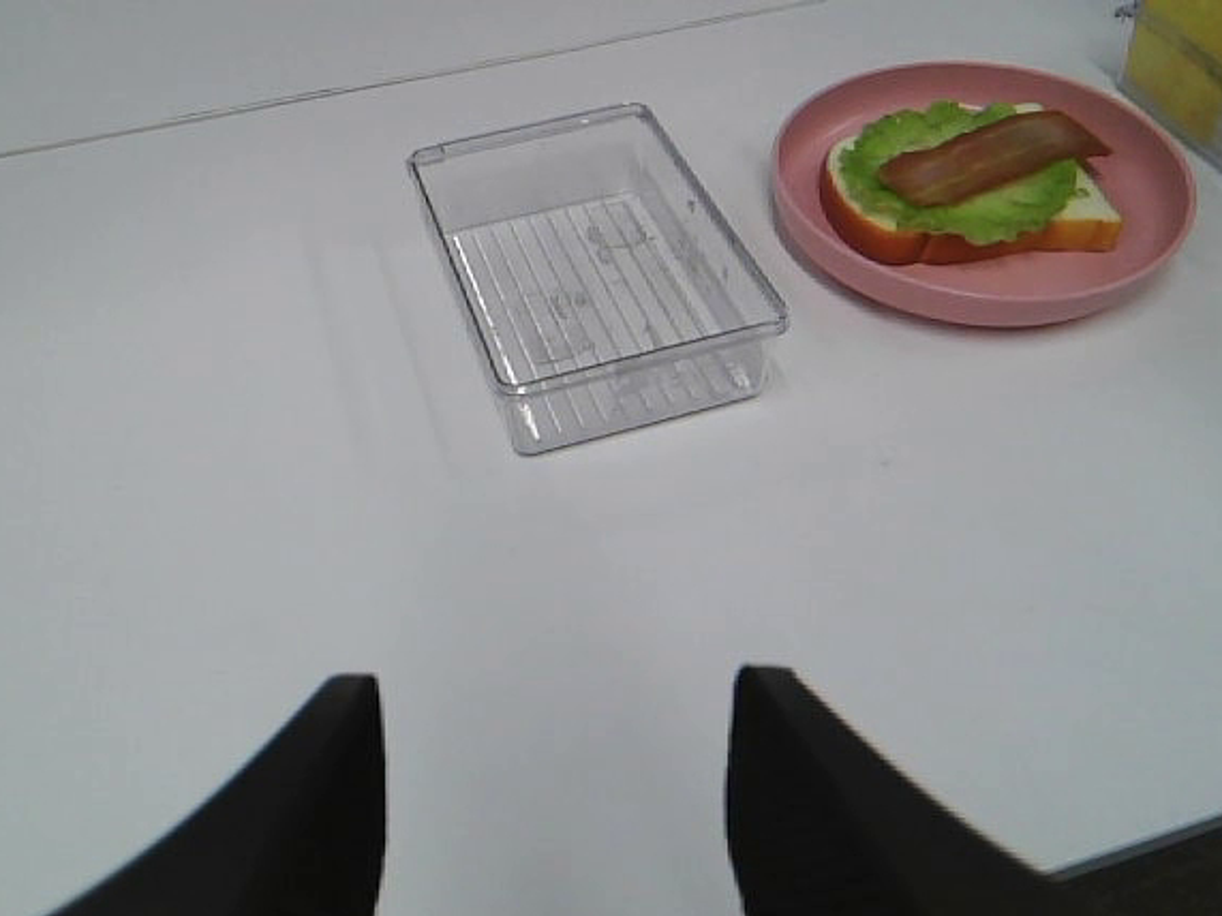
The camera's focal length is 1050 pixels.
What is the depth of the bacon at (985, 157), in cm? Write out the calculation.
Actual size ~ 10.8 cm
Endpoints: (890, 188), (1082, 127)
Size in pixels = sqrt((1082 - 890)**2 + (188 - 127)**2) = 201 px
Distance from the camera = focal length * actual size / size in pixels = 1050 * 10.8 / 201 = 56.4 cm
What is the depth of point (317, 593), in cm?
43.2
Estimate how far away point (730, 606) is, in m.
0.420
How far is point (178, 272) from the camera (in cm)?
57.4
